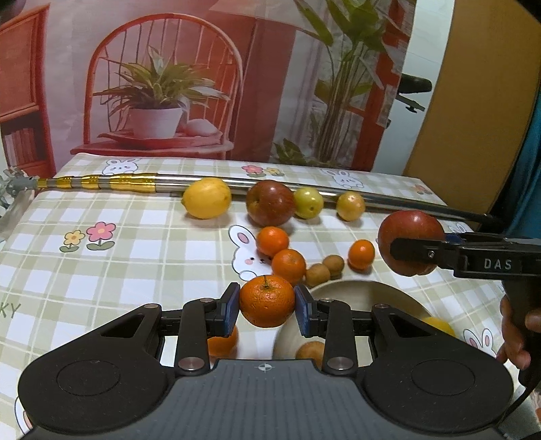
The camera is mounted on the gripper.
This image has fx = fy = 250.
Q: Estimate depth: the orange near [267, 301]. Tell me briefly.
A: Seen from the camera, the orange near [267, 301] lies at a depth of 13.2 cm.
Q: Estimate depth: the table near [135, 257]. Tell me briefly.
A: Seen from the camera, the table near [135, 257] lies at a depth of 25.6 cm.
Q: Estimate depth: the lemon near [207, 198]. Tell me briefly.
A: Seen from the camera, the lemon near [207, 198] lies at a depth of 30.3 cm.
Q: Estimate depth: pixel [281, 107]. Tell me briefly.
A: Seen from the camera, pixel [281, 107] lies at a depth of 63.8 cm.
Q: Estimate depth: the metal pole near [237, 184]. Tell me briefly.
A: Seen from the camera, the metal pole near [237, 184] lies at a depth of 37.4 cm.
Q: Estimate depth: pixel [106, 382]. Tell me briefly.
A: Seen from the camera, pixel [106, 382] lies at a depth of 4.5 cm.
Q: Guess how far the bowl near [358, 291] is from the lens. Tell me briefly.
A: The distance from the camera to the bowl near [358, 291] is 25.2 cm.
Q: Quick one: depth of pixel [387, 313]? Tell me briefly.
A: From the viewpoint of this photo, pixel [387, 313] is 8.7 cm away.
